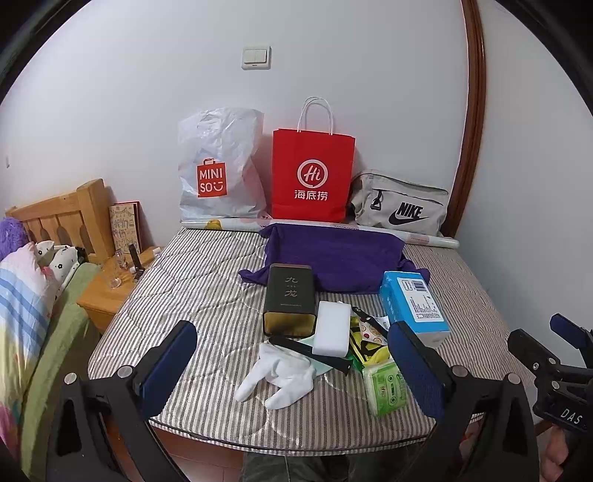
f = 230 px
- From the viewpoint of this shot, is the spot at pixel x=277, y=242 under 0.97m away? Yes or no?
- yes
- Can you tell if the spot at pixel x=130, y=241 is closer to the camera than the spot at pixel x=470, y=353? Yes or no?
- no
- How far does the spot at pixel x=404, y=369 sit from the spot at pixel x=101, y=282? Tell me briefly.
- 0.936m or so.
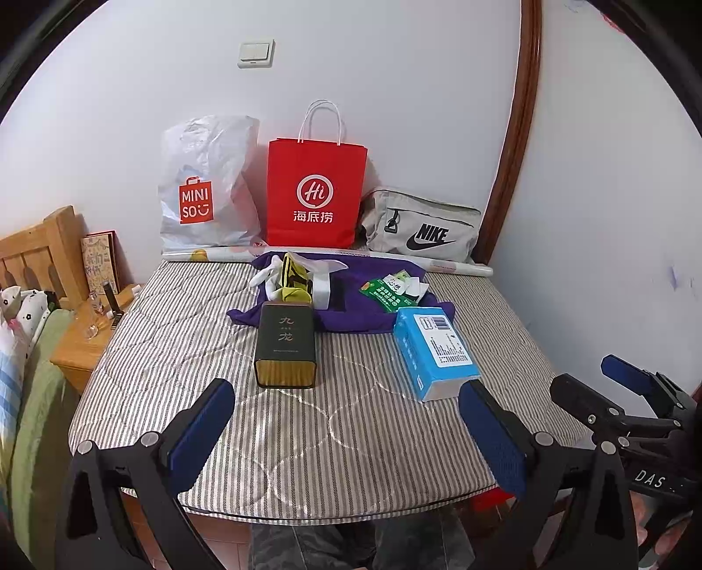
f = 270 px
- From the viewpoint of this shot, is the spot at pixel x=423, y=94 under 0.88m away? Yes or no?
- yes
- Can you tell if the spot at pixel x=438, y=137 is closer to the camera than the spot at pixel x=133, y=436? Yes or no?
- no
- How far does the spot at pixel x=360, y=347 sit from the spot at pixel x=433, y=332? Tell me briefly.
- 0.123m or so.
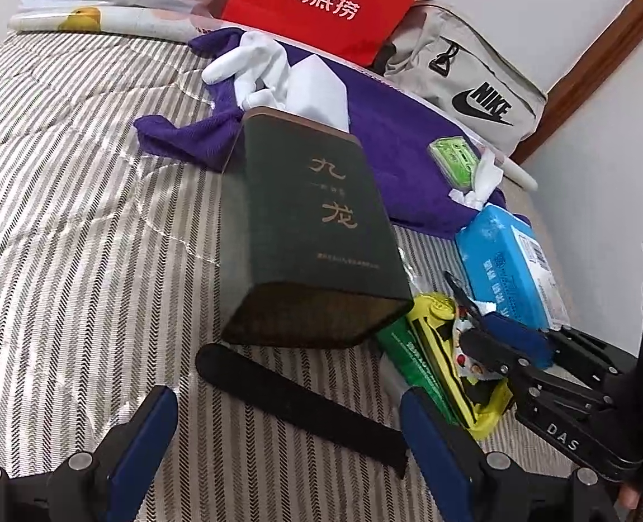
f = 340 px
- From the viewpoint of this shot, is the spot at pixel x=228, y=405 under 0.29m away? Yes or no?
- yes
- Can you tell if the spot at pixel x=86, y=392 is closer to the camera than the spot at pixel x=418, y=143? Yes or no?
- yes
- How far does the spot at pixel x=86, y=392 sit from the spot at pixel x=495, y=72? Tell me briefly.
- 0.646m or so.
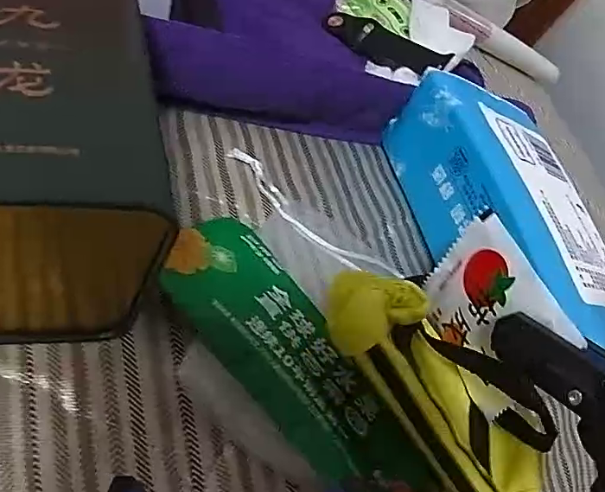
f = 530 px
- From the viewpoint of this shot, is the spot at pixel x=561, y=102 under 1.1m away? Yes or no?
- yes
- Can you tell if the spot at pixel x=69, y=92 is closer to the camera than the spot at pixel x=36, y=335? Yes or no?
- yes
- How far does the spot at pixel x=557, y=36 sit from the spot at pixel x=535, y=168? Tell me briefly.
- 0.620m or so.
